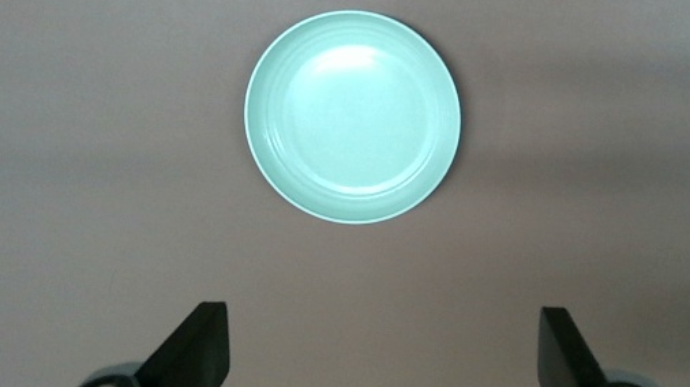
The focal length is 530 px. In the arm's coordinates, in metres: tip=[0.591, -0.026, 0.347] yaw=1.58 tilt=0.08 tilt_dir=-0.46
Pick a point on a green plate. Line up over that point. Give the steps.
Green plate: pixel (351, 114)
Going straight down, the gripper lands at: (422, 138)
Offset right in the picture ≈ -0.067 m
Offset up in the picture ≈ 0.024 m
Picture right, in the arm's axes = (cos(yaw), sin(yaw)) = (cos(1.58), sin(1.58)) = (-0.009, 1.000)
Picture up, in the arm's axes = (-sin(yaw), cos(yaw)) = (-1.000, -0.009)
Move = offset right · picture right + offset up · picture up = -0.067 · (-0.009, 1.000) + 0.024 · (-1.000, -0.009) = (-0.023, -0.067) m
Goal = tip + move = (0.591, -0.026) + (-0.023, -0.067) = (0.568, -0.093) m
Distance to move = √((-0.023)² + (-0.067)²) = 0.071 m
Lined up to begin with (within 0.02 m)? 0.071 ≥ 0.02, so no
